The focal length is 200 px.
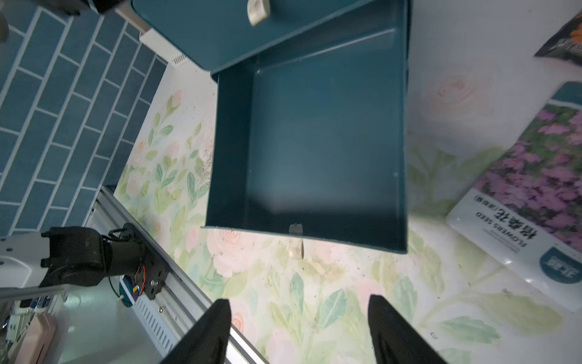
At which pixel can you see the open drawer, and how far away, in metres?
(314, 141), 0.219 metres

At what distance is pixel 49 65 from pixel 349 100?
0.68 metres

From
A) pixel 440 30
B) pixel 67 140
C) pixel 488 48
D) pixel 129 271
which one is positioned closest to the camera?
pixel 488 48

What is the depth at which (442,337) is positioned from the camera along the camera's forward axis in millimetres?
209

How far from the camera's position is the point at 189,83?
1.670 feet

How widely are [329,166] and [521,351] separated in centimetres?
23.3

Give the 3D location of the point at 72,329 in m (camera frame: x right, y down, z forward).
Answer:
(-0.573, 0.340, 0.528)

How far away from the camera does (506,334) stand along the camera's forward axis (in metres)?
0.19

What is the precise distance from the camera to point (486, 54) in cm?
23.6

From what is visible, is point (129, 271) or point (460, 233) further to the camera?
point (129, 271)

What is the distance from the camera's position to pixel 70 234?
0.34 metres

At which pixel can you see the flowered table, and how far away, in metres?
[283,283], 0.297 metres

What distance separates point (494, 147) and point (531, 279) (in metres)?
0.12

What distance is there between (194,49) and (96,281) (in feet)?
1.39

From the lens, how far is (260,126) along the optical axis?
25.3 centimetres

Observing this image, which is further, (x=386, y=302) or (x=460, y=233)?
(x=460, y=233)

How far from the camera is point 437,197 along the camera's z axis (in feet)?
0.76

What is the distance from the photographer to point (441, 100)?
0.25 m

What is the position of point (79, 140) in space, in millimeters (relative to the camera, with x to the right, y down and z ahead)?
(-563, -118, 537)
